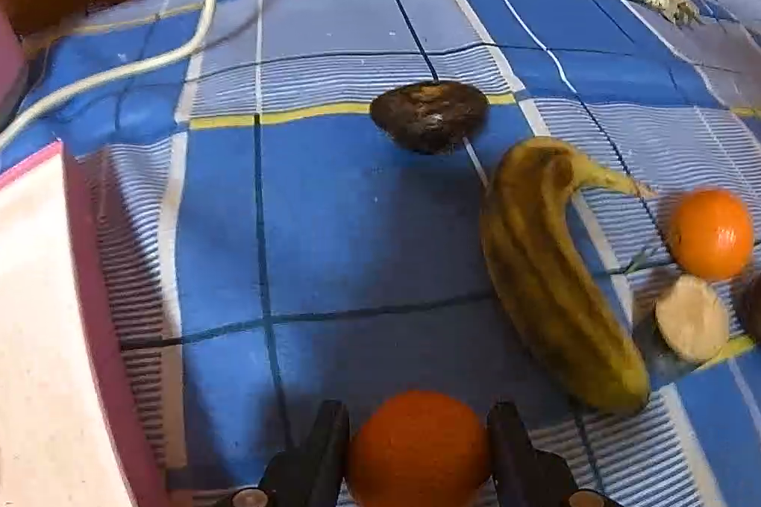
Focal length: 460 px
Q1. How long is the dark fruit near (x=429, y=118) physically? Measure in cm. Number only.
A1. 4.8

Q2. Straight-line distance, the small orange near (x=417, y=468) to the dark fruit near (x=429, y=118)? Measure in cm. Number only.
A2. 13.4

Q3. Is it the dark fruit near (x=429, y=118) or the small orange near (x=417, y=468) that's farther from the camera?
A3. dark fruit

